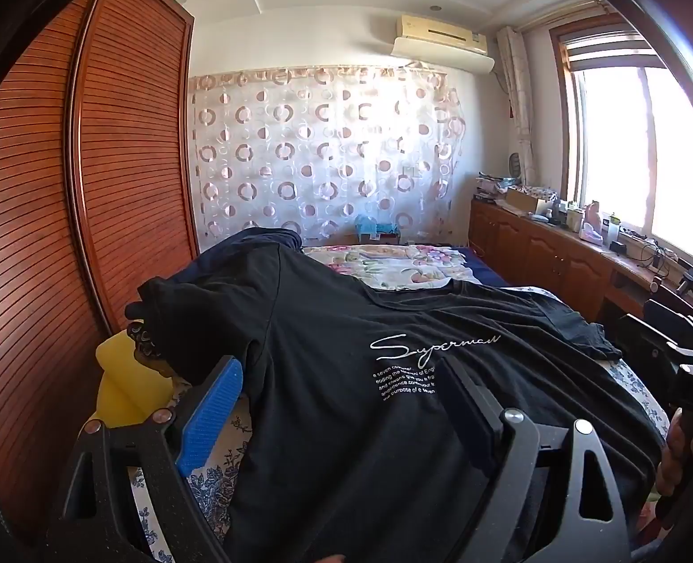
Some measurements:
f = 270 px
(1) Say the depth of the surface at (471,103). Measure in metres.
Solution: Roughly 1.75 m.
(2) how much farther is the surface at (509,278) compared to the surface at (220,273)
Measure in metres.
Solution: Roughly 1.34 m farther from the camera.
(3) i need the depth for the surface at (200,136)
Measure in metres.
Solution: Roughly 1.67 m from the viewpoint.
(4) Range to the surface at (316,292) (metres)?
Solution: Approximately 0.38 m.
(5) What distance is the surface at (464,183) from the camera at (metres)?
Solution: Around 2.01 m.
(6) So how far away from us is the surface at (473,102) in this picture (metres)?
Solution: Maybe 1.75 m.
